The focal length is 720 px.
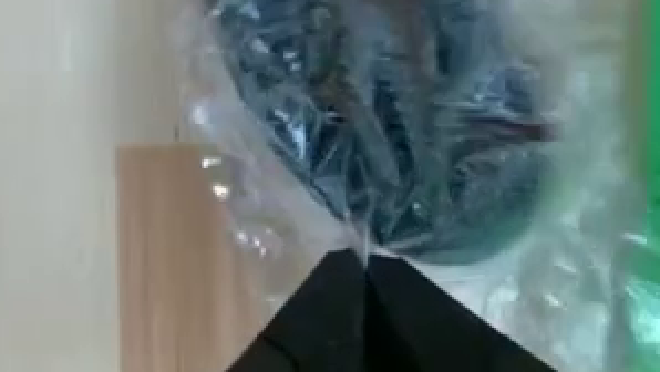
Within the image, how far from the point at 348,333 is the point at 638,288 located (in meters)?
0.12

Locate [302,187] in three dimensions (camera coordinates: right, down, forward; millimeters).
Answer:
(-6, 0, 154)

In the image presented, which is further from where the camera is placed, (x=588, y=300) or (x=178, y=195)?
(x=588, y=300)

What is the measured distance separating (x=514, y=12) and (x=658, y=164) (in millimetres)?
50

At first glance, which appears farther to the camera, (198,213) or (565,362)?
(565,362)

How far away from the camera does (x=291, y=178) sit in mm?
155

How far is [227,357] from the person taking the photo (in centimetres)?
15.7

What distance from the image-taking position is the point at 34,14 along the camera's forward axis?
0.14 metres

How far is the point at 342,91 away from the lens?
152 millimetres

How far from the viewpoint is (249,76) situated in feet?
0.49

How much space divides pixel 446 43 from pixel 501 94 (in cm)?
1.8

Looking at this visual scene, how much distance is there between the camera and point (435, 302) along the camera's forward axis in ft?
0.29

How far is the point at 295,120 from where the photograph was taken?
14.9 cm

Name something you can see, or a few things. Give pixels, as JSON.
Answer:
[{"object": "clear crinkly packet", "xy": [357, 40]}]

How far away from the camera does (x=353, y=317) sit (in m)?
0.08

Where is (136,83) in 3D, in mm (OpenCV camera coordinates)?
(-41, -22, 148)

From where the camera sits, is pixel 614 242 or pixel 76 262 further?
pixel 614 242
